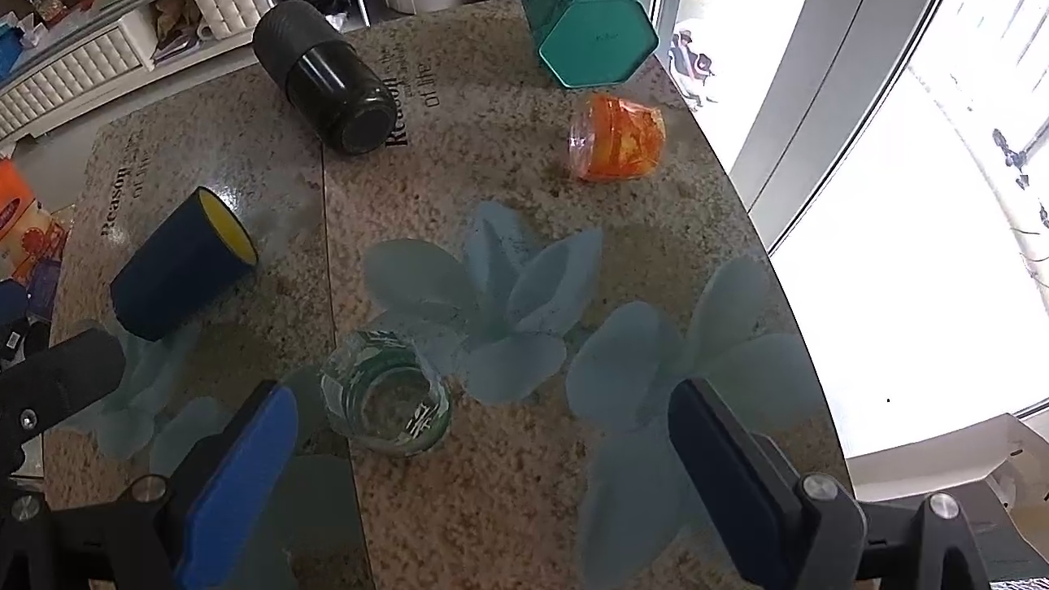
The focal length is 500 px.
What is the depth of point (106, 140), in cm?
46.4
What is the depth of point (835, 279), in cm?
65.3
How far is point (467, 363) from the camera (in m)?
0.32
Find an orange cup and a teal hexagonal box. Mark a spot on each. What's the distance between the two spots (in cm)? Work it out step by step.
Orange cup: at (614, 139), depth ≈ 32.4 cm
Teal hexagonal box: at (587, 21), depth ≈ 36.0 cm
Offset across the image ≈ 10.5 cm
Depth offset = 36.0 - 32.4 = 3.6 cm
Total distance = √(offset across the image² + depth offset²) = √(10.5² + 3.6²) = 11.1 cm
